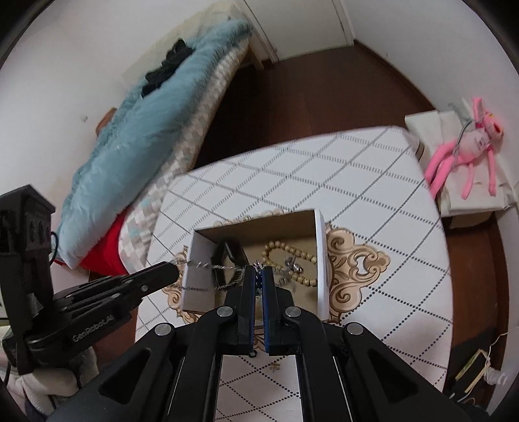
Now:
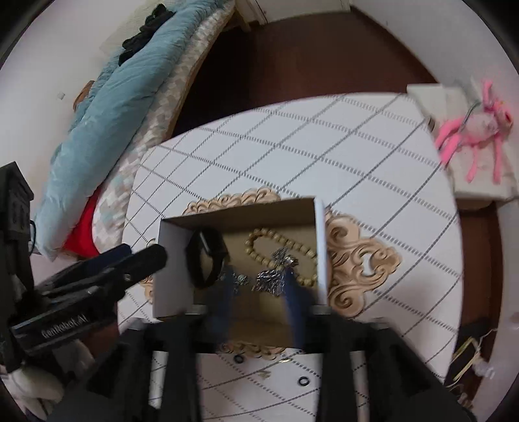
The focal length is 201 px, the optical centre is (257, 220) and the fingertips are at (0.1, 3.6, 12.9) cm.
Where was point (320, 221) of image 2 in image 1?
[319, 229]
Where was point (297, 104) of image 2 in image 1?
[305, 141]
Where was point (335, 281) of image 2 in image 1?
[335, 280]
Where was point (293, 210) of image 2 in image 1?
[299, 223]
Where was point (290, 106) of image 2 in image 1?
[299, 144]
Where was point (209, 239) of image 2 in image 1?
[232, 248]
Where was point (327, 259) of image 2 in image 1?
[327, 262]
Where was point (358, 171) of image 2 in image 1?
[352, 194]
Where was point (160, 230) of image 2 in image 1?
[192, 240]
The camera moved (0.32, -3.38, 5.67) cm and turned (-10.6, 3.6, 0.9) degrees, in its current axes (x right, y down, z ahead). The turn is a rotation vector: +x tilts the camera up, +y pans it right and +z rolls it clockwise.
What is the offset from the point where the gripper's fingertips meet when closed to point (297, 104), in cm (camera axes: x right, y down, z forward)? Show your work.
Match in image 1: (305, 141)
Lens distortion: too large to triangulate
Estimated depth ~ 26.8 cm
Right of the camera ~ 6.2 cm
Down from the camera ~ -18.0 cm
Offset = (right, down, depth) - fingertips = (6.2, -18.0, 26.8) - (0.1, 3.6, 12.9) = (6.1, -21.6, 13.9) cm
Between the fingers? no
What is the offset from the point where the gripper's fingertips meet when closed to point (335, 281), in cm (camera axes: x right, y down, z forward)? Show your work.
Match in image 1: (335, 280)
Lens distortion: small
Corrected for the turn = (335, 280) rotated by (10.6, -3.6, -0.9) degrees = (319, 239)
Parallax in y = 239 - 281 = -42 px
Pixels from centre = 239 - 220 = 19 px
Depth = (focal length * move down - pixels from centre * move ahead) / parallax = (201 * (-3.38) - 19 * 5.67) / (-42) = (-679.38 - 107.73) / (-42) = -787.11 / (-42) = 18.7 cm
Right of the camera ~ 7.9 cm
Down from the camera ~ 6.1 cm
Offset = (right, down, depth) - fingertips = (7.9, 6.1, 18.7) - (0.1, 3.6, 12.9) = (7.8, 2.5, 5.8) cm
Between the fingers? no
